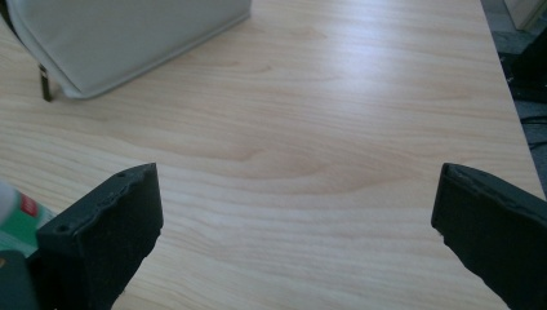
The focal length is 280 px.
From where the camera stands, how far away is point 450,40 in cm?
28.8

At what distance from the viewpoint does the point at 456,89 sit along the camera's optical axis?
0.247m

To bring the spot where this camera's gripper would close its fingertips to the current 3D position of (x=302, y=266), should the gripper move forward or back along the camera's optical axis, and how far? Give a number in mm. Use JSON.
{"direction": "forward", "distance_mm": 55}

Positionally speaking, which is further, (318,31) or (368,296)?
(318,31)

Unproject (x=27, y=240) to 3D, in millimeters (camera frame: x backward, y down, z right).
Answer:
(-119, 37, -105)

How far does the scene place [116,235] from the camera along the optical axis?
65 millimetres

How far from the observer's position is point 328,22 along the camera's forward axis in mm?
311

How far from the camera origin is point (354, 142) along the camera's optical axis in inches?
8.58

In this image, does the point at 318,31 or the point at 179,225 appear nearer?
the point at 179,225

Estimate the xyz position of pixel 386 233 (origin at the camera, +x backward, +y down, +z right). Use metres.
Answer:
(-0.178, 0.050, 0.072)

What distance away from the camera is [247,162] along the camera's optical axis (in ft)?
0.689

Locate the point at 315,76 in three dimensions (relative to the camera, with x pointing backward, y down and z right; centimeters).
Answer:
(-26.1, -7.2, 4.0)

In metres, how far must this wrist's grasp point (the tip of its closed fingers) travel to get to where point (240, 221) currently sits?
0.086

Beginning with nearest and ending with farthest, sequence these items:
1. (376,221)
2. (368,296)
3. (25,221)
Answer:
(25,221) → (368,296) → (376,221)

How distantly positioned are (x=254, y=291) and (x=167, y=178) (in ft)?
0.327

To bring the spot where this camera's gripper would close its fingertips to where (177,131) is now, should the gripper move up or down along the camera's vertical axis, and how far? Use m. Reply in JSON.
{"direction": "up", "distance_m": 0.026}

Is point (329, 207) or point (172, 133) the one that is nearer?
point (329, 207)

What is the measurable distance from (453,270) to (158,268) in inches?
6.94

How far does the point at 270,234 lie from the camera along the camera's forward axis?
17.9cm

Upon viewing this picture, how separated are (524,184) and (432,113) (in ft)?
0.261

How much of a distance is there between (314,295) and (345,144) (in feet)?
0.362

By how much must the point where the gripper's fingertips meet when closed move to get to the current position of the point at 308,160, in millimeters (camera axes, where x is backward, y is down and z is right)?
(-97, -2, 18)

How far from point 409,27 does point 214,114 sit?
9.14 inches

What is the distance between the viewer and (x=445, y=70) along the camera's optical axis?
0.262 metres

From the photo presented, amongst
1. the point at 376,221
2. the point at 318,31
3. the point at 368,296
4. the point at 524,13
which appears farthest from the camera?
the point at 524,13

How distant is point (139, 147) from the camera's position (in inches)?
8.63

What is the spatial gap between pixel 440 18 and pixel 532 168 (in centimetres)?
19.5
